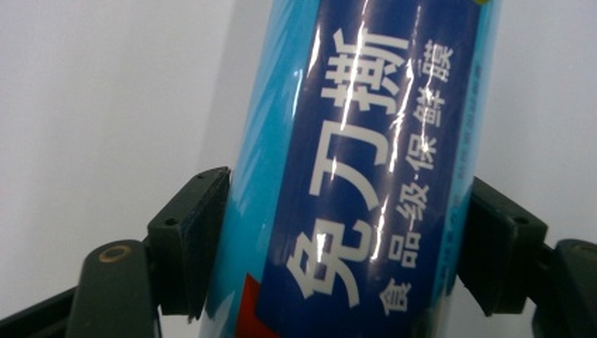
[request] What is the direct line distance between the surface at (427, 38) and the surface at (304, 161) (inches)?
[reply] 1.4 inches.
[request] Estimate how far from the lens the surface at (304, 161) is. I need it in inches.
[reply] 2.5 inches.
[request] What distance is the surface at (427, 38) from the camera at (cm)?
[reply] 6.1 centimeters.
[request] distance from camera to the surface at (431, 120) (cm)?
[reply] 6.2 centimeters.
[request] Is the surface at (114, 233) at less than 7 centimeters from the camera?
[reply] No.
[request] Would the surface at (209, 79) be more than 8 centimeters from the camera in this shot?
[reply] Yes.
